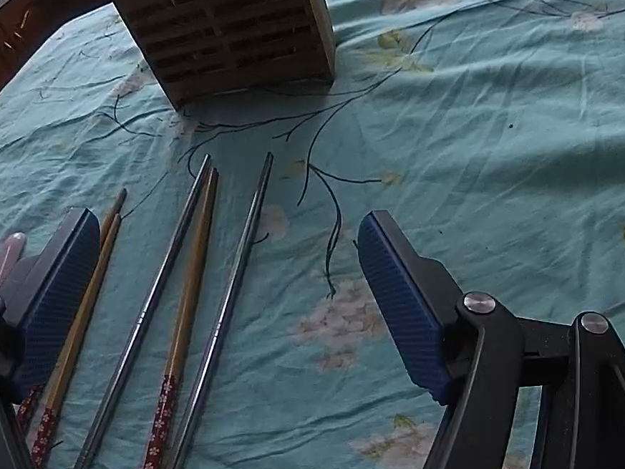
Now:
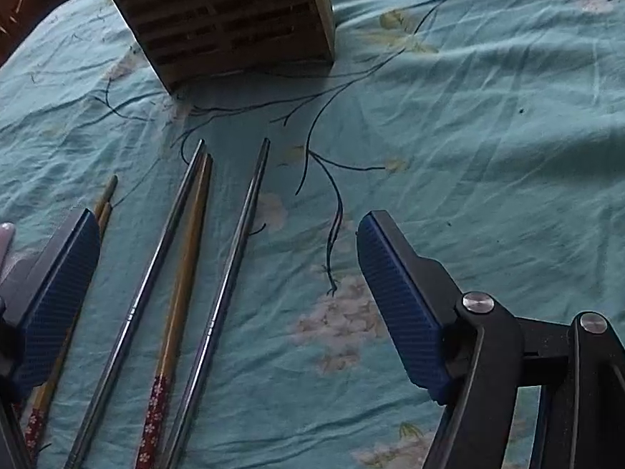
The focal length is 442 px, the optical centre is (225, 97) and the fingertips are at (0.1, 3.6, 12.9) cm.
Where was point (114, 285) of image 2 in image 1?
[124, 291]
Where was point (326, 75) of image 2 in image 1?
[326, 93]
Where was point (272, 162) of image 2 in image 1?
[275, 176]
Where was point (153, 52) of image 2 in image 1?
[161, 71]
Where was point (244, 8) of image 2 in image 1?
[248, 30]
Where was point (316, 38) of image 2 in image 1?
[317, 58]
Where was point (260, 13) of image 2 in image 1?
[263, 34]
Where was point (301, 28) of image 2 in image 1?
[303, 48]
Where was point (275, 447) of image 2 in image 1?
[278, 440]
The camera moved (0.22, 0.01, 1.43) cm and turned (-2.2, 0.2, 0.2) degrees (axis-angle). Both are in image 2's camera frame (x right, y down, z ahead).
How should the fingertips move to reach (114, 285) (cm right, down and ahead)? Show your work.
In image 1: (124, 291)
Lens distortion: too large to triangulate
Estimated depth ≈ 20.9 cm
Right of the camera ≈ -5.7 cm
Down from the camera ≈ 9.7 cm
Offset = (right, down, depth) − fingertips = (-5.7, 9.7, 20.9) − (0.1, 3.6, 12.9) = (-5.8, 6.1, 8.0) cm
Between the fingers? no
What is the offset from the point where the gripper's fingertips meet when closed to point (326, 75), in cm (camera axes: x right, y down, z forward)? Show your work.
In image 1: (326, 93)
Lens distortion: small
Corrected for the turn = (326, 93) rotated by (2.2, -0.2, -0.2) degrees = (324, 76)
Parallax in x = 324 − 326 = -2 px, too small to triangulate
Estimated depth ≈ 28.1 cm
Right of the camera ≈ 6.6 cm
Down from the camera ≈ -1.4 cm
Offset = (right, down, depth) − fingertips = (6.6, -1.4, 28.1) − (0.1, 3.6, 12.9) = (6.5, -5.0, 15.2) cm
Between the fingers? no
